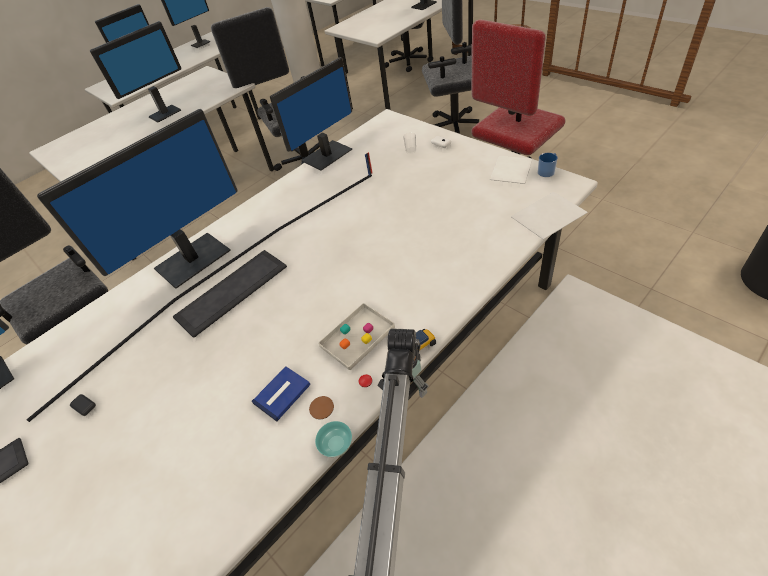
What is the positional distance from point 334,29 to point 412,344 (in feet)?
12.333

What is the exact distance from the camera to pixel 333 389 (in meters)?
1.756

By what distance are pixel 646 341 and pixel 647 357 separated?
0.102m

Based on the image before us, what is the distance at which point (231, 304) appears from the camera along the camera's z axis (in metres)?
2.086

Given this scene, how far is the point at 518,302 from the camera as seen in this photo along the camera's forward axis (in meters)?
2.842

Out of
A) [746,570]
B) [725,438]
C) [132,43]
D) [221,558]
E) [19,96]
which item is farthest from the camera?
[19,96]

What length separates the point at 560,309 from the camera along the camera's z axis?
2.713 meters

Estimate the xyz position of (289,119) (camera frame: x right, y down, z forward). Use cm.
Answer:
(-49.4, -88.2, 248.6)

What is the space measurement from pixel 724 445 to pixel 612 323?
2.473 feet

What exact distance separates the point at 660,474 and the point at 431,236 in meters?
1.447

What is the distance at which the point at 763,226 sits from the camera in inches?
117.69

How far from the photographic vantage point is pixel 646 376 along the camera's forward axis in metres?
2.375

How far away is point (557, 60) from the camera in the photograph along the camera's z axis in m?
4.813

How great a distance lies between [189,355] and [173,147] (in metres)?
0.873

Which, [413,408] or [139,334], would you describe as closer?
[139,334]

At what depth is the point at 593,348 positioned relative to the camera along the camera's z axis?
2518 millimetres

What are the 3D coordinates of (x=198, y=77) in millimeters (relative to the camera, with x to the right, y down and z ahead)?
(-1485, -1685, 3803)

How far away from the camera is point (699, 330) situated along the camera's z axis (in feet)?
8.395

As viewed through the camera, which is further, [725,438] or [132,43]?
[132,43]

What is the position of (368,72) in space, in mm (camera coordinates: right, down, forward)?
(-169, -2357, 5195)

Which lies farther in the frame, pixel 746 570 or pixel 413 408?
pixel 413 408

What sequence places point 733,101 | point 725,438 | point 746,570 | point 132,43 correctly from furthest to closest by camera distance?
point 733,101 > point 132,43 > point 725,438 > point 746,570

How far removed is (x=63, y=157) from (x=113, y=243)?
172.5 centimetres
